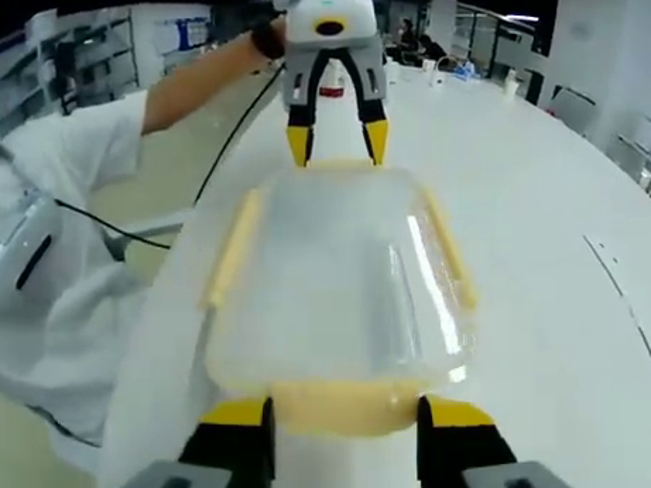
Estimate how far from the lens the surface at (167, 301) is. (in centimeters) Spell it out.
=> twenty-six centimetres
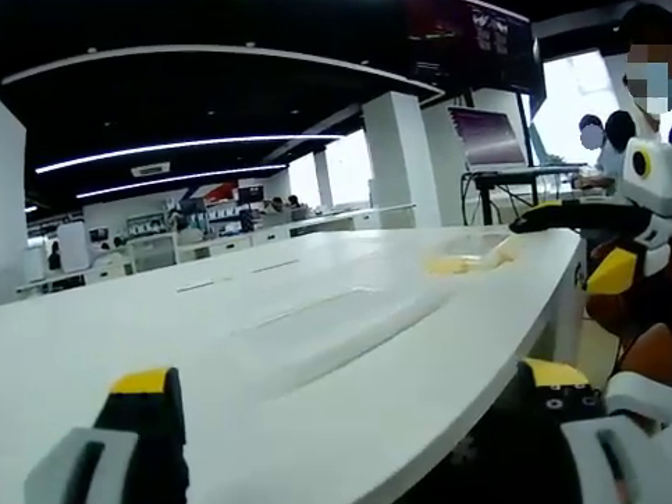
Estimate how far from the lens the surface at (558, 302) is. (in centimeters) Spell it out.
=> twenty-six centimetres
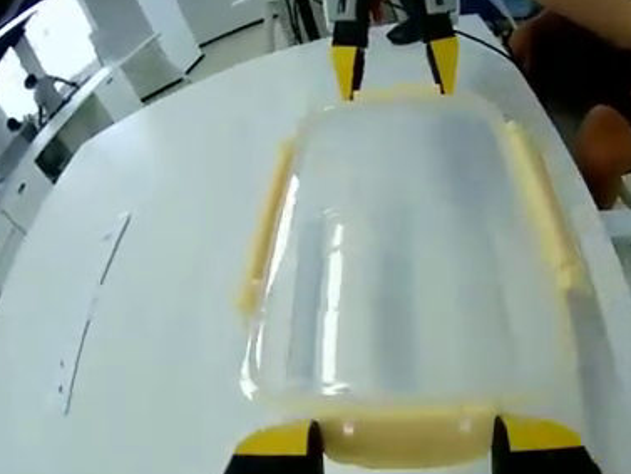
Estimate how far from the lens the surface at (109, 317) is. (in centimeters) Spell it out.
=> thirty-seven centimetres
